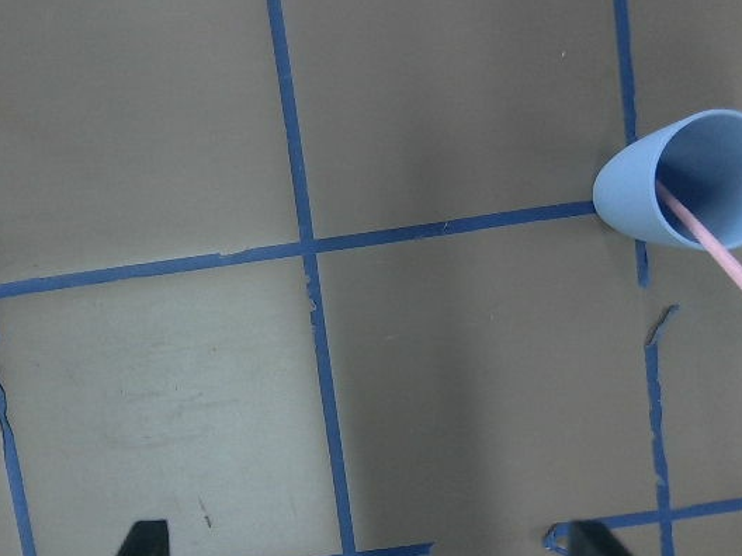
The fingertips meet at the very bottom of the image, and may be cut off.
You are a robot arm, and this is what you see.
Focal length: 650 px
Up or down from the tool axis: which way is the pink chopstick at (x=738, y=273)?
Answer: The gripper should go up.
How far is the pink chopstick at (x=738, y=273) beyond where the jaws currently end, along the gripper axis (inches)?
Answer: Looks like 7.8 inches.
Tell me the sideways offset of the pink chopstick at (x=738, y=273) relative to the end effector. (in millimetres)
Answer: It's 219 millimetres right.
